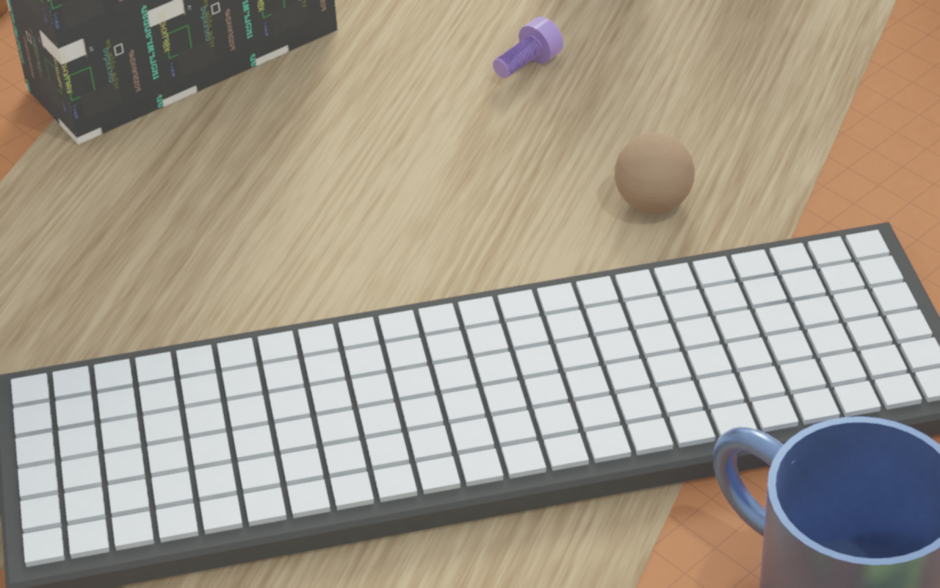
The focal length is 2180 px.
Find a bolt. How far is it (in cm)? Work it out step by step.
Location: (531, 47)
Edges: (495, 71), (557, 28)
Size in the image = sqrt((557 - 495)^2 + (71 - 28)^2) = 75 px
True size: about 4.2 cm
Distance = focal length * true size / size in the image = 2180 * 4.2 / 75 = 122.1 cm
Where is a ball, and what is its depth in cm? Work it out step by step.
Location: (654, 173)
Edges: (615, 173), (694, 173)
Size in the image = 694 - 615 = 79 px
True size: about 3.9 cm
Distance = focal length * true size / size in the image = 2180 * 3.9 / 79 = 107.6 cm
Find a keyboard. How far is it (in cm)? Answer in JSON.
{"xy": [452, 408], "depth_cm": 97.4}
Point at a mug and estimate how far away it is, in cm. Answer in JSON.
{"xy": [841, 504], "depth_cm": 91.1}
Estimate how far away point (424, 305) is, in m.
1.027
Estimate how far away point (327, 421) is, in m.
0.971
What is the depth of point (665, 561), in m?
0.928
